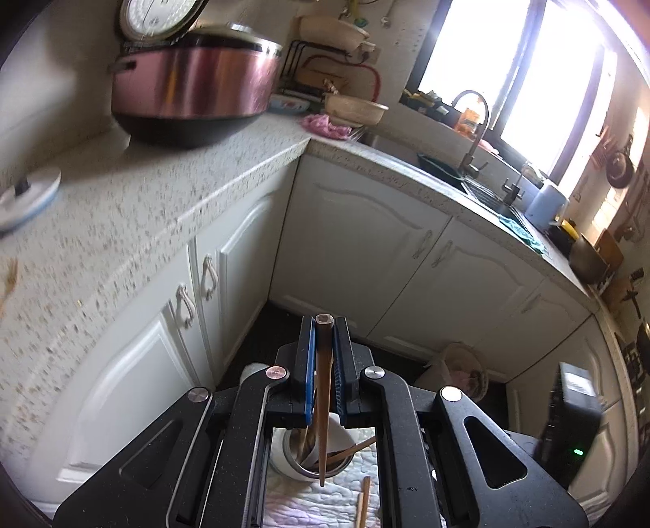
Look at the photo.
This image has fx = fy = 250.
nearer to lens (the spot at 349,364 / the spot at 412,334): The spot at 349,364.
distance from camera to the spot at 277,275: 967 millimeters.
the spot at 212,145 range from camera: 401 millimeters.
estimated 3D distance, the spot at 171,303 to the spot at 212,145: 295 millimeters.
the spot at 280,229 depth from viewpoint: 799 millimeters.
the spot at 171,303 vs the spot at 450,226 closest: The spot at 171,303.
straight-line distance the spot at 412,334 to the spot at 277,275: 600 millimeters.
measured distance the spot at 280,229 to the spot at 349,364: 740 millimeters.
